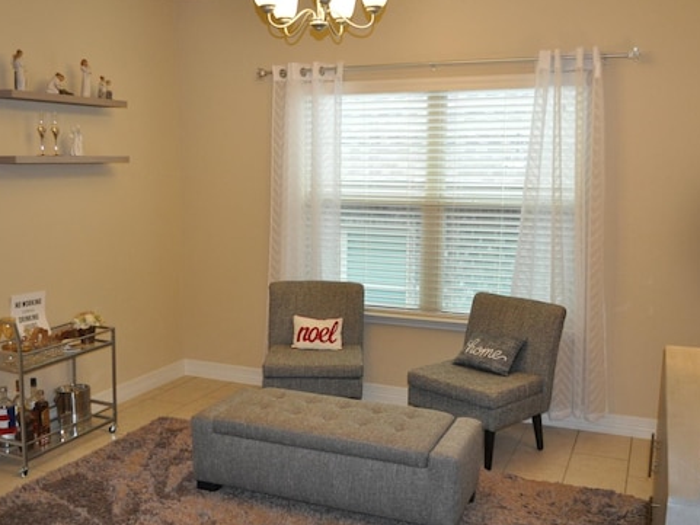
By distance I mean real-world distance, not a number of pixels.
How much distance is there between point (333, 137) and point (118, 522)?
106 inches

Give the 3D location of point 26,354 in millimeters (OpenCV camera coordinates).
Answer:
(-1648, 468, 3643)

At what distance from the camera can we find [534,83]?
14.0 feet

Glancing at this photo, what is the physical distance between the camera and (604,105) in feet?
13.7

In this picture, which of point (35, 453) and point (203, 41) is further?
point (203, 41)

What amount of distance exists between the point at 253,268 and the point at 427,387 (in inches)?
70.1

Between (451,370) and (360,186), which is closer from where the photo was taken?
(451,370)

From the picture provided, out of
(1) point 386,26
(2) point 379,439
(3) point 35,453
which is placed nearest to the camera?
(2) point 379,439

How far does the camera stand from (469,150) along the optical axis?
14.8ft

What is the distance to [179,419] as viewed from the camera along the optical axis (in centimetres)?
447

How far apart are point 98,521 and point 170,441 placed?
0.96 metres

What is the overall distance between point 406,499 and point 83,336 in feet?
6.96

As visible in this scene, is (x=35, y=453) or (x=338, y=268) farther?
(x=338, y=268)

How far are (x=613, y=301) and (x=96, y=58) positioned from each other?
11.4 feet

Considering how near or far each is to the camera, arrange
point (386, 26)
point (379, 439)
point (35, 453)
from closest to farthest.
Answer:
point (379, 439)
point (35, 453)
point (386, 26)

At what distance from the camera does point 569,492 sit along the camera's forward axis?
3.49 m

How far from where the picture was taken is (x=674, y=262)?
13.6ft

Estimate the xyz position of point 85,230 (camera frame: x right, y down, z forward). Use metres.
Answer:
(-1.65, -0.20, 4.46)

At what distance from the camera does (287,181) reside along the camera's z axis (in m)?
4.86

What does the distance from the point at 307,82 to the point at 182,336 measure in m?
2.14

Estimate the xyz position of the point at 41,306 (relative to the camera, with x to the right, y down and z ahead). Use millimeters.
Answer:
(-1742, 247, 4041)

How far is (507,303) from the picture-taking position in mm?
4233

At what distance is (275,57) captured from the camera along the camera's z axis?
4949 mm
